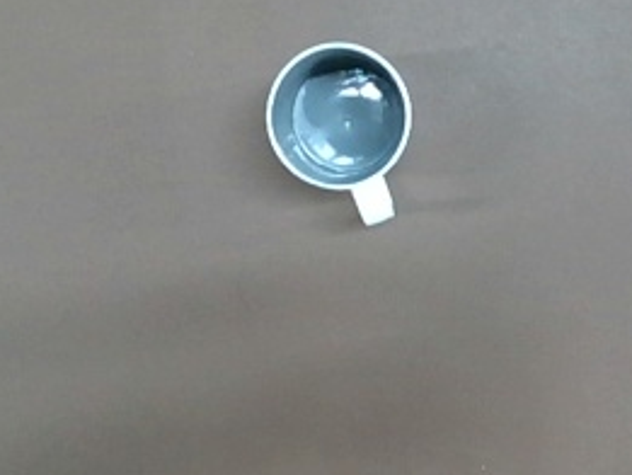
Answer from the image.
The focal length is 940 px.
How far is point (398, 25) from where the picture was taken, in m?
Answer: 0.614
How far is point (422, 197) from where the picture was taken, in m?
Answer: 0.627
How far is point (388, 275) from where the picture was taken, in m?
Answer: 0.636
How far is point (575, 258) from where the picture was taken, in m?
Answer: 0.621
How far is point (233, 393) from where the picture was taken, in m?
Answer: 0.658
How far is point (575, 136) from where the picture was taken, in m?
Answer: 0.611
